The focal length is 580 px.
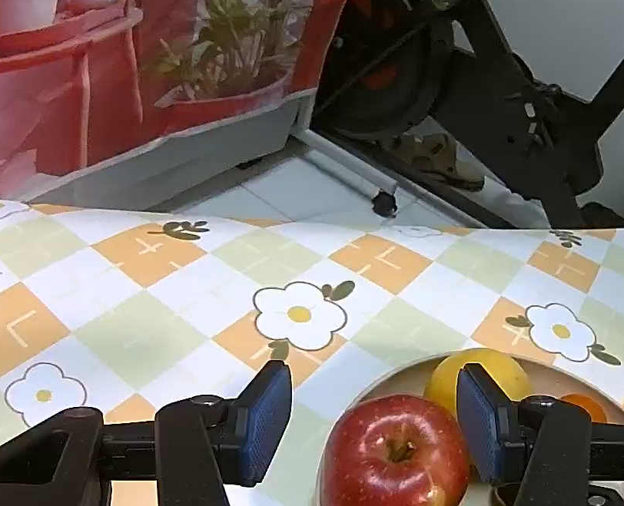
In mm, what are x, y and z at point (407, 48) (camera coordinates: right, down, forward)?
(202, -443, 1180)

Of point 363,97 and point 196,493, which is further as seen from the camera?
point 363,97

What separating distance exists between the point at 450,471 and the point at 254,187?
1098 millimetres

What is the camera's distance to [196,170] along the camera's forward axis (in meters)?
1.128

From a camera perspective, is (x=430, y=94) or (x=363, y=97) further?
(x=363, y=97)

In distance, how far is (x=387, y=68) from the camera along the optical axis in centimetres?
123.6

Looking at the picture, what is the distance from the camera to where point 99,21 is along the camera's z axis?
73.9cm

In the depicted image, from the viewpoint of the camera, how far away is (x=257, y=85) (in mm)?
1100

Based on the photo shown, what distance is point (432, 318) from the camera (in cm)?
35.9

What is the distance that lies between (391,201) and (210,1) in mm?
606

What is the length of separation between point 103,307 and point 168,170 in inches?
30.64

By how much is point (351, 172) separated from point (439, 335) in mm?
1056

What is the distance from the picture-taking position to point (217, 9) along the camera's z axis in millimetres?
909

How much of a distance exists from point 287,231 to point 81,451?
1.075ft

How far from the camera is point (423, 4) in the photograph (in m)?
1.086

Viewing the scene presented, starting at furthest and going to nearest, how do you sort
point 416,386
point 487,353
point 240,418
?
point 416,386 > point 487,353 > point 240,418

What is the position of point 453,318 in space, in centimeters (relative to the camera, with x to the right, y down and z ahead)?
(9.1, 4.2, 36.0)

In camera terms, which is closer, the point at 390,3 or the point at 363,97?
the point at 390,3

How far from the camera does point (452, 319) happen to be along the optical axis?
0.360 m

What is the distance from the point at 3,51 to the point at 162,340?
559 mm

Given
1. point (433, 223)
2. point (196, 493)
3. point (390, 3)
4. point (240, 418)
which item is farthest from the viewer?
point (433, 223)

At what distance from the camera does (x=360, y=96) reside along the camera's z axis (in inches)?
51.76

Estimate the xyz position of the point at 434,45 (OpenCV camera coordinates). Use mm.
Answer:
(252, -438, 1138)
